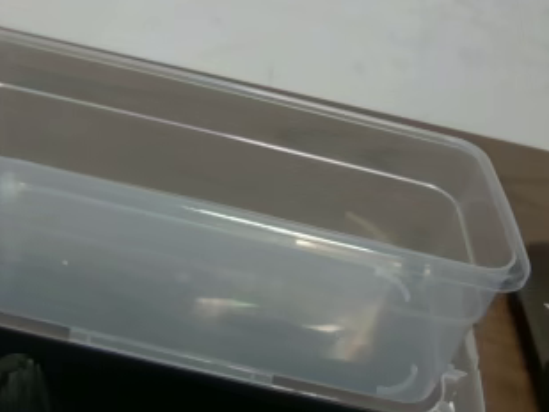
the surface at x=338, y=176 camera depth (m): 0.36
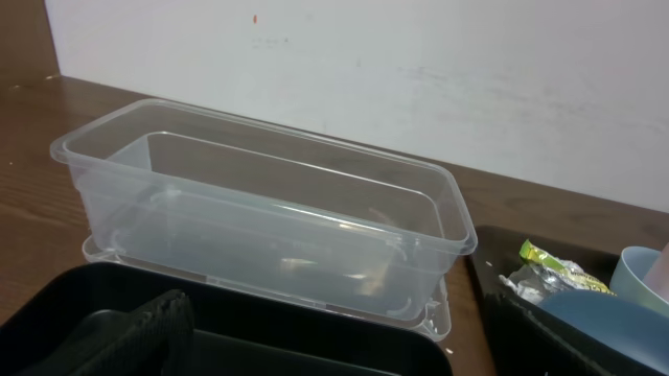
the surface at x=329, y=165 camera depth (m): 0.35
